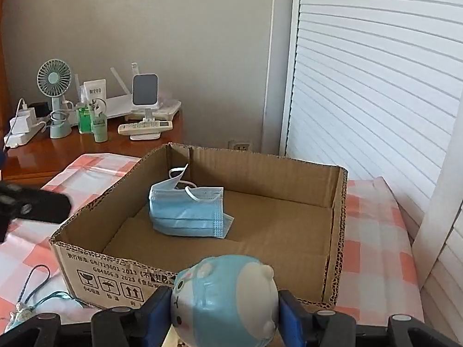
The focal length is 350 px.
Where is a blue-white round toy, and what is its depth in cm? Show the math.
Position in the image: (225, 298)
Edges: (171, 310), (277, 310)
Size in the image = 277 − 171 = 106 px
Physical size ≈ 3.9 cm
Depth = focal length × physical size ÷ size in the image = 350 × 3.9 ÷ 106 = 12.9 cm
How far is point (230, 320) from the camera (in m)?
0.12
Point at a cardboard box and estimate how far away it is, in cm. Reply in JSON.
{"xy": [286, 206], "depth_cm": 46.1}
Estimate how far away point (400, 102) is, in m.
0.48
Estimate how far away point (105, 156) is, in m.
0.61
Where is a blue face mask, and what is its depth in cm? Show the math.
Position in the image: (191, 210)
Edges: (148, 199), (222, 203)
Size in the image = √((222 − 148)² + (203 − 199)²) = 74 px
Physical size ≈ 8.4 cm
Depth = focal length × physical size ÷ size in the image = 350 × 8.4 ÷ 74 = 39.7 cm
